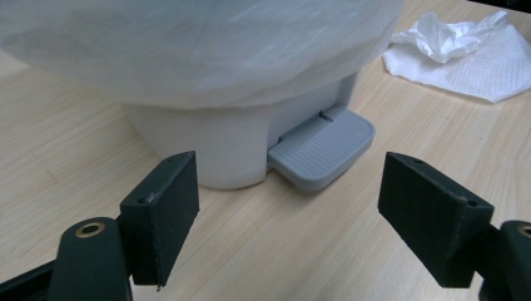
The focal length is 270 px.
(1) Would a block dropped immediately to the image-right of the white tissue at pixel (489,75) crowd the space between the white tissue and the grey ribbed pedal?
Solution: No.
(2) Which way would a fan aimed from the grey ribbed pedal at the white tissue push the air, right or left as seen by the camera?
Solution: Right.
(3) If the image is read out row by row starting from the top, is the white tissue reached after the grey ribbed pedal?
Solution: No.
